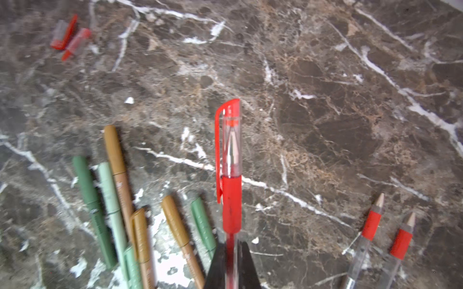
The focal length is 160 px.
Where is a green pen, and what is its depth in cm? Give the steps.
Pixel: (82, 172)
Opposite edges: (77, 156), (112, 267)
Span in pixels = sqrt((112 - 77)^2 + (267 - 156)^2) = 116 px
Actual span ≈ 13.7 cm
Distance = focal length * actual span / span in pixels = 160 * 13.7 / 116 = 18.9 cm
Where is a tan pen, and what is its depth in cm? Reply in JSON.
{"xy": [172, 217], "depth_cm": 19.4}
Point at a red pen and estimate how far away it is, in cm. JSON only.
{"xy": [229, 181], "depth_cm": 8.3}
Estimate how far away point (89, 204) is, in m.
0.201
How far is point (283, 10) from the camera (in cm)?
20.5
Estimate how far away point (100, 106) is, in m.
0.214
